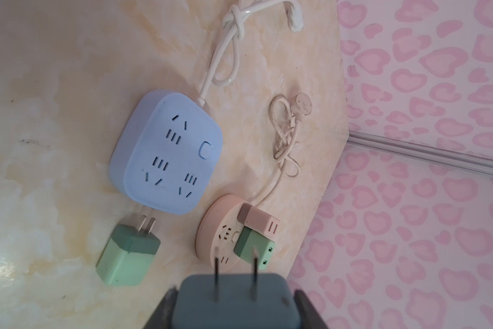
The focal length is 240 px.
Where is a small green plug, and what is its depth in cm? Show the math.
Position in the image: (251, 240)
Edges: (238, 239), (270, 257)
Apparent size = sqrt((270 - 238)**2 + (257 - 239)**2) = 37 px
Physical size ~ 5.0 cm
Distance from the camera = focal length * physical size / apparent size = 240 * 5.0 / 37 = 32.4 cm
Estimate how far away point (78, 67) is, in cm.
17.4
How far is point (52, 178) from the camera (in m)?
0.18
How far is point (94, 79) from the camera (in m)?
0.18
